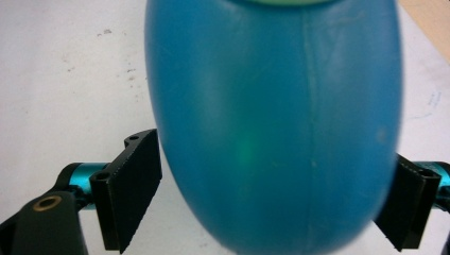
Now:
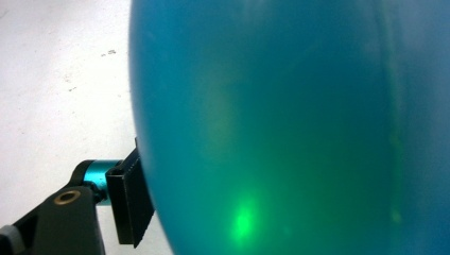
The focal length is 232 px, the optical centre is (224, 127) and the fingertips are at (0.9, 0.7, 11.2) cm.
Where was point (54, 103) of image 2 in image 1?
[54, 83]
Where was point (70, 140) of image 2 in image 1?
[73, 119]
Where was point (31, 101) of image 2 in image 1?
[31, 81]
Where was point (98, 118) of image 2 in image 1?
[98, 98]
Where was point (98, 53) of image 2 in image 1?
[94, 33]
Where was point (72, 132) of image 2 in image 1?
[74, 111]
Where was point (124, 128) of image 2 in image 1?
[125, 106]
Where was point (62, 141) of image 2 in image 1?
[65, 119]
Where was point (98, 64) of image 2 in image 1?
[94, 44]
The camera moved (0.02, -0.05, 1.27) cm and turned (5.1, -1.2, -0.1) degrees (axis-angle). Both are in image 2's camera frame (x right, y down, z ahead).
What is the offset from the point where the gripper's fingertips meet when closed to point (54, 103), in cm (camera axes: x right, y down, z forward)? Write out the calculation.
Same point in image 1: (54, 83)
Lens distortion: small
With the camera's turn undone = (54, 83) rotated by (-5.1, 1.2, 0.1) degrees = (63, 104)
Shift in x = 63 - 54 = 9 px, too small to triangulate
Depth by eye ≈ 22.6 cm
Right of the camera ≈ -16.8 cm
Down from the camera ≈ -2.3 cm
Offset = (right, down, depth) - fingertips = (-16.8, -2.3, 22.6) - (0.9, 0.7, 11.2) = (-17.7, -3.0, 11.4) cm
Between the fingers? no
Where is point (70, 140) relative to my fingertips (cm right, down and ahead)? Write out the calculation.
Same point in image 1: (73, 119)
Lens distortion: small, but the parallax is too slight for a reliable depth
Depth by eye ≈ 20.6 cm
Right of the camera = (x - centre x) × depth / focal length = (70 - 224) × 20.6 / 232 = -13.7 cm
Down from the camera = (y - centre y) × depth / focal length = (140 - 127) × 20.6 / 232 = 1.2 cm
Offset = (right, down, depth) - fingertips = (-13.7, 1.2, 20.6) - (0.9, 0.7, 11.2) = (-14.6, 0.5, 9.4) cm
Between the fingers? no
